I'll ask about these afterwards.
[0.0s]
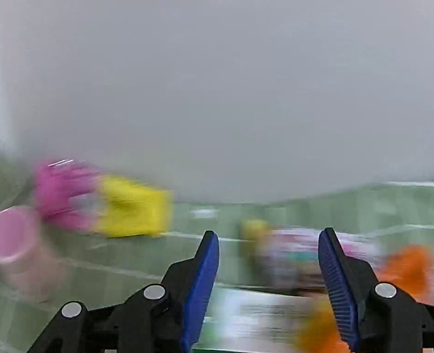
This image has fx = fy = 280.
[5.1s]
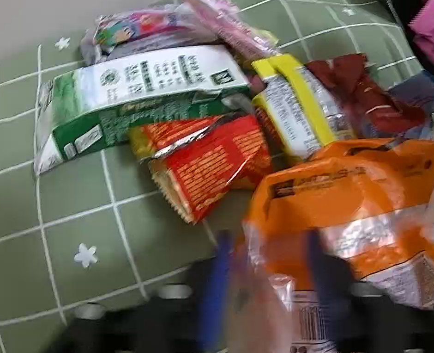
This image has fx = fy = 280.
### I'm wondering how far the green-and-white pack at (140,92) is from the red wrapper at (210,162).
2.6in

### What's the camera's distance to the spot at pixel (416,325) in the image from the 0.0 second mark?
2.1in

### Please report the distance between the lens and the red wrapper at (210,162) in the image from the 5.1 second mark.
6.7in

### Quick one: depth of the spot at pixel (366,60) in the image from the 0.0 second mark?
7.0in

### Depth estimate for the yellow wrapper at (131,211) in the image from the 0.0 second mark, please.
10.1in

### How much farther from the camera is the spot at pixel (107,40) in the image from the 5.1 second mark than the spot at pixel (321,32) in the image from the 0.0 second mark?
1.2in

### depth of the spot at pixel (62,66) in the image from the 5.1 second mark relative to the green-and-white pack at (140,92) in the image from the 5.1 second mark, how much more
1.8in

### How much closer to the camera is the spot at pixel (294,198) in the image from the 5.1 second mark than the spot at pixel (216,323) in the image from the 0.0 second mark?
1.8in

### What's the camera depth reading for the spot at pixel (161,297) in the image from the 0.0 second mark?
3.1in

